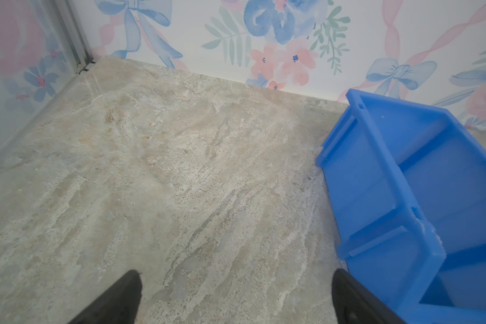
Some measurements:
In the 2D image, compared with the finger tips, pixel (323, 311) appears lower.
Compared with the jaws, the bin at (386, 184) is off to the right.
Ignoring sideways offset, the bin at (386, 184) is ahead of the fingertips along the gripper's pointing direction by 9.9 centimetres.
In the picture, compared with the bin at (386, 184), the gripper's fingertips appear lower.
